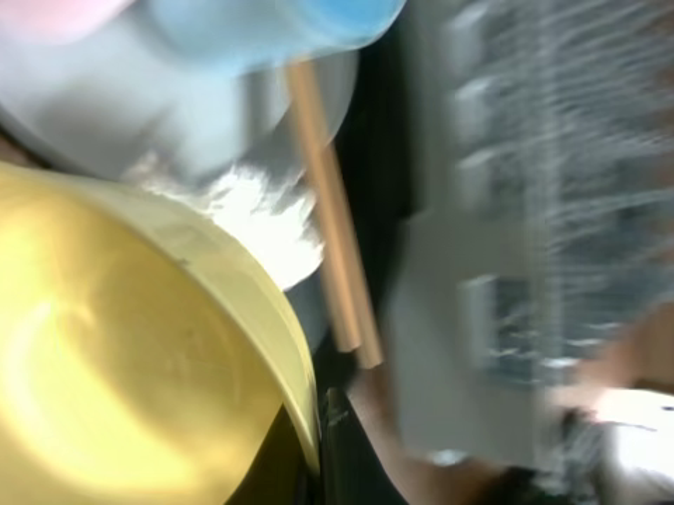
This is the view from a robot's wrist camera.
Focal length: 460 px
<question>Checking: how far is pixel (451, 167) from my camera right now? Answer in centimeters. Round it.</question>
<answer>Depth: 28 cm.</answer>
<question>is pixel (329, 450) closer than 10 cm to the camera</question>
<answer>yep</answer>
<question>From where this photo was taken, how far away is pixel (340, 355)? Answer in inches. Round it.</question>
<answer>Pixel (340, 355) sits about 11 in away.</answer>
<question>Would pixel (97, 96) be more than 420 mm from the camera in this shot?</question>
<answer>nope</answer>
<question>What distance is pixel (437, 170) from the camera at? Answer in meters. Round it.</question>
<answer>It's about 0.28 m away.</answer>
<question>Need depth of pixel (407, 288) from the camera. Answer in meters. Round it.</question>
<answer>Somewhere near 0.30 m.</answer>
